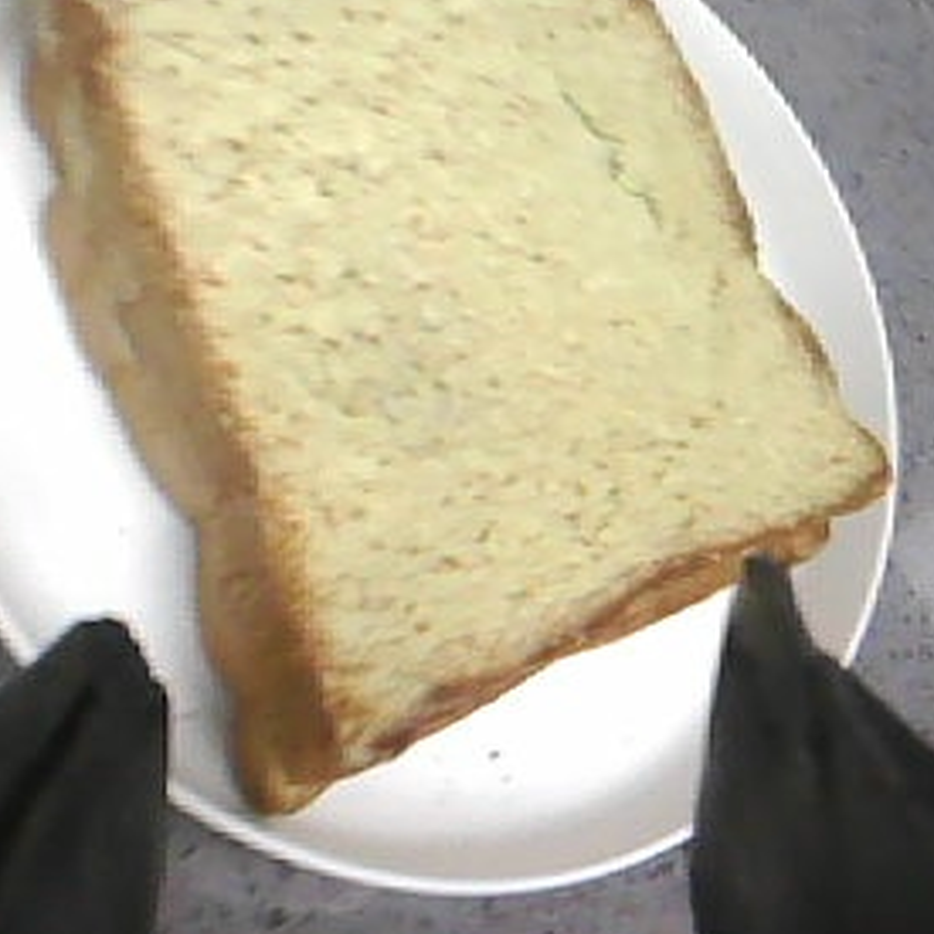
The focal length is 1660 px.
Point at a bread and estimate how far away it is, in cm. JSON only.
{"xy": [429, 320], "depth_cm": 24.2}
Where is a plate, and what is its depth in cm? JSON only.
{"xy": [565, 782], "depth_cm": 27.1}
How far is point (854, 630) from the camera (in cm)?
29.0
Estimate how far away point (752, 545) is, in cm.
26.4
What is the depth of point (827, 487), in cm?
27.3
